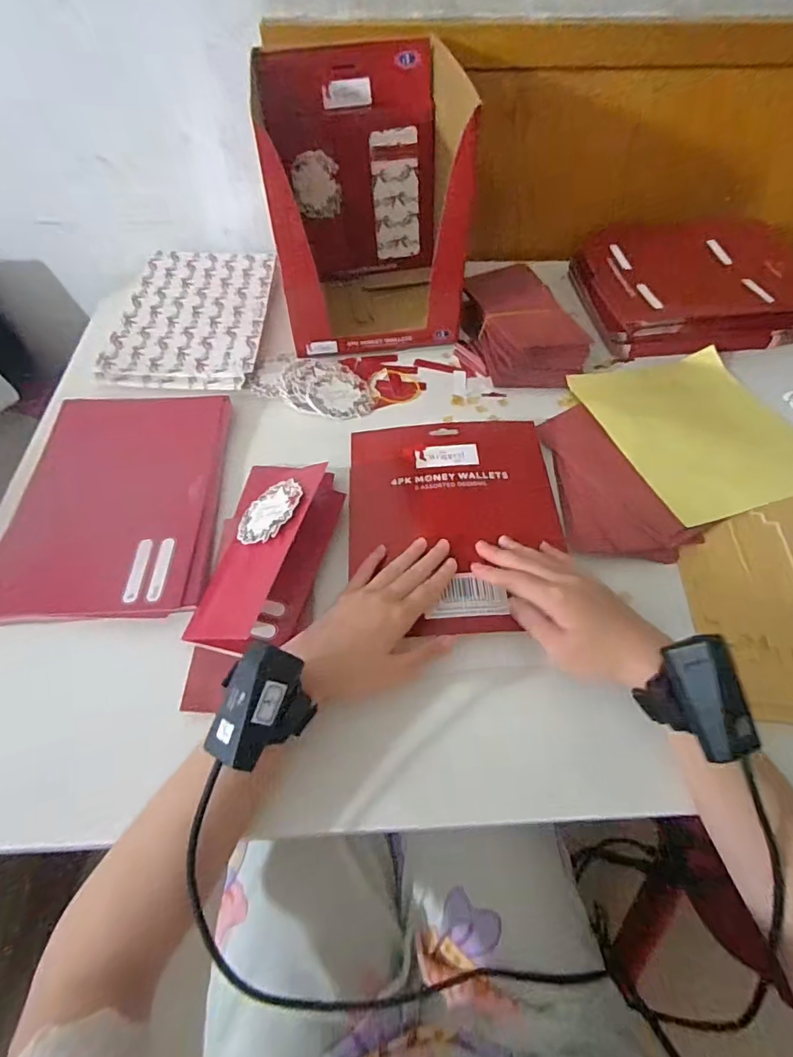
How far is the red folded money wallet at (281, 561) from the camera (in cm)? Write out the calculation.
Endpoints: (312, 465), (234, 655)
True size ≈ 17.7 cm
Size in the image = √((312 − 234)² + (655 − 465)²) = 205 px
Focal length ≈ 520 px
Distance from the camera = focal length × true size / size in the image = 520 × 17.7 / 205 = 44.9 cm
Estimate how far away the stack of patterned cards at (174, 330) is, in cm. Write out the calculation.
Endpoints: (100, 351), (259, 351)
True size ≈ 20.3 cm
Size in the image = 259 − 100 = 159 px
Distance from the camera = focal length × true size / size in the image = 520 × 20.3 / 159 = 66.4 cm
